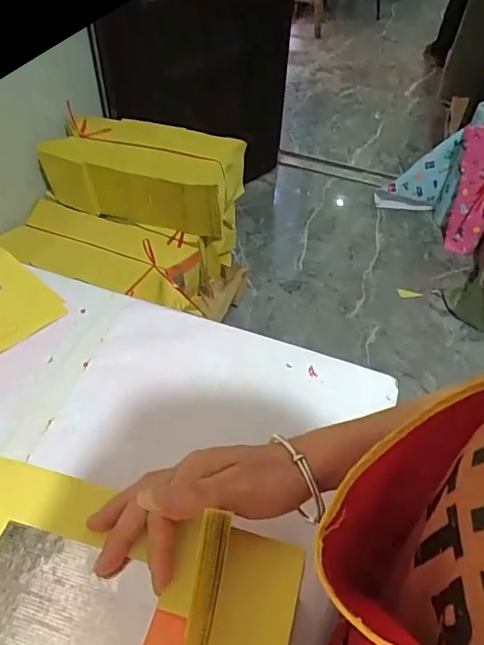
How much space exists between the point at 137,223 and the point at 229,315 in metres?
0.539

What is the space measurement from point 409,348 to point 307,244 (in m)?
0.597

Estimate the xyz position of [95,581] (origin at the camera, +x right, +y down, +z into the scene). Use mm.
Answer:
(-85, 150, 287)

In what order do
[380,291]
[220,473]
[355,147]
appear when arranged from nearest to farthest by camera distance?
[220,473] < [380,291] < [355,147]

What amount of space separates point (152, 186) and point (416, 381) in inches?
39.00

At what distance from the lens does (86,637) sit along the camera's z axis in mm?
271

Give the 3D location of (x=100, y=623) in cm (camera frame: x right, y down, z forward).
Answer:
(-7.8, 16.7, 27.5)

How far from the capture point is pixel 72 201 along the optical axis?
4.554ft

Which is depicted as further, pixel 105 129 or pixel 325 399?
pixel 105 129

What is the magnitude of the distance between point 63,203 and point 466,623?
1434 mm

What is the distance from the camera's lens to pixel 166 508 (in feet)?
0.858

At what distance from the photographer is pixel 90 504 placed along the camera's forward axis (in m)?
0.316

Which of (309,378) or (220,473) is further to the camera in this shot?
(309,378)

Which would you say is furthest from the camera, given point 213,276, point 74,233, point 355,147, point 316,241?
point 355,147

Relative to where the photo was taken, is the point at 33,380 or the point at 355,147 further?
the point at 355,147

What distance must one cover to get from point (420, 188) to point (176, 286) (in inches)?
53.84

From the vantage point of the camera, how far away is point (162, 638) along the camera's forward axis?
0.884 ft

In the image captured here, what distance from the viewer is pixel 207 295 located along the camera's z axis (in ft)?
5.192

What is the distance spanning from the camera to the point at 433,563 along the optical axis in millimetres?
182

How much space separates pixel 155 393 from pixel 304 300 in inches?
51.78

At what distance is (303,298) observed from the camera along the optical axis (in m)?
1.757

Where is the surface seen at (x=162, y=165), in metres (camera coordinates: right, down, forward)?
(-0.198, -0.389, 1.237)

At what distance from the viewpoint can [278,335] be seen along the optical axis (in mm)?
1744
